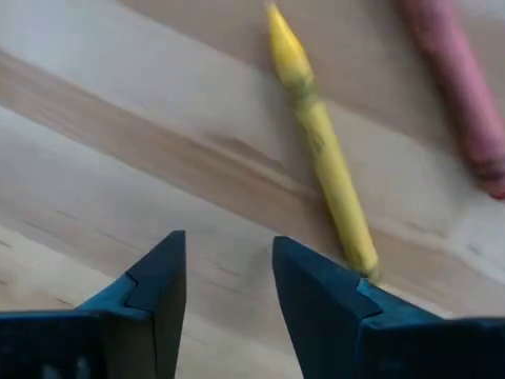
Input: How much up-down offset separates the yellow crayon at (318, 147) from the TCP's approach line in the tool frame in millimetres?
Output: Up by 32 millimeters.
Input: Sideways adjustment for the yellow crayon at (318, 147) in millimetres?
Output: Right by 22 millimeters.
